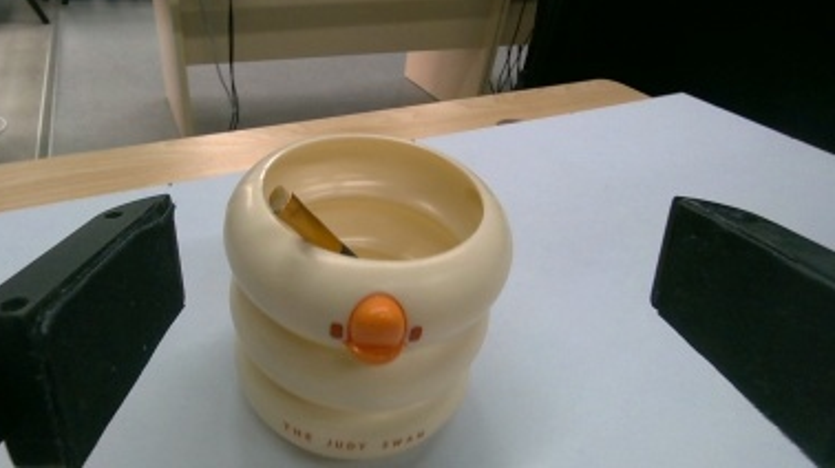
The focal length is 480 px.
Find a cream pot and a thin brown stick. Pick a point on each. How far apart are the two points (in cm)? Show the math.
Cream pot: pixel (367, 292), depth ≈ 13.6 cm
Thin brown stick: pixel (308, 224), depth ≈ 13.9 cm
Offset in the image plane ≈ 2.6 cm
Depth offset = 13.9 - 13.6 = 0.3 cm
Distance = √(offset in the image plane² + depth offset²) = √(2.6² + 0.3²) = 2.6 cm
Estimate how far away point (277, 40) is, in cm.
150.9
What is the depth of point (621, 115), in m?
0.502
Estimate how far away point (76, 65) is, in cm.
223.0
